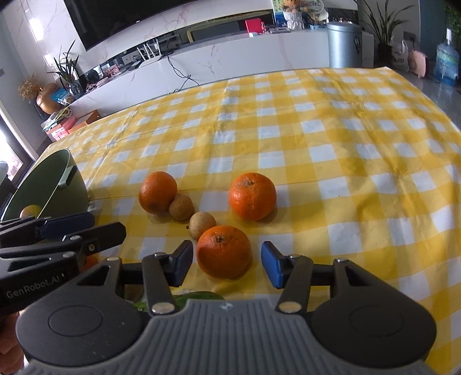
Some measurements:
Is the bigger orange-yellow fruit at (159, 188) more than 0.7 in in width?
yep
